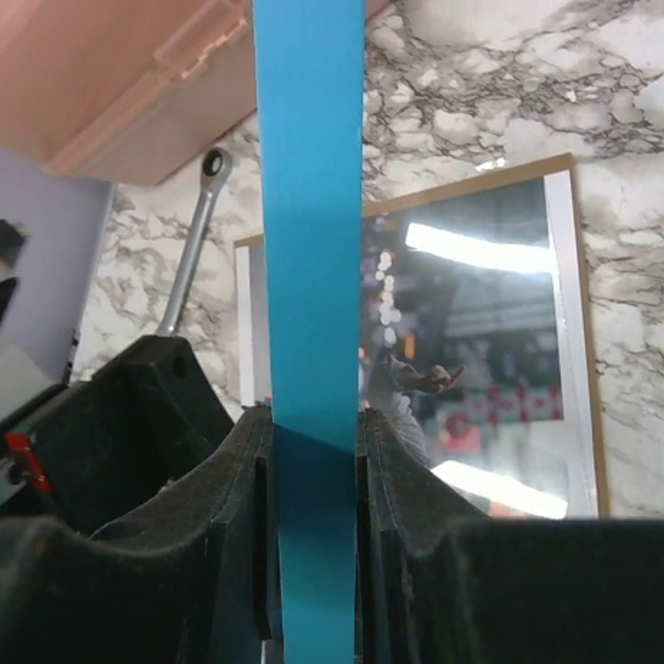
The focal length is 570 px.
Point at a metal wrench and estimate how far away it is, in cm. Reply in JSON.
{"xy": [218, 164], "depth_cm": 54.7}
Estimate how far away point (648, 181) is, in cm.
35.3
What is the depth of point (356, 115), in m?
0.105
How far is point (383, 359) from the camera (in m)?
0.444
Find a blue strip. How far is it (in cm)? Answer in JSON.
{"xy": [307, 39], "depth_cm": 9.8}
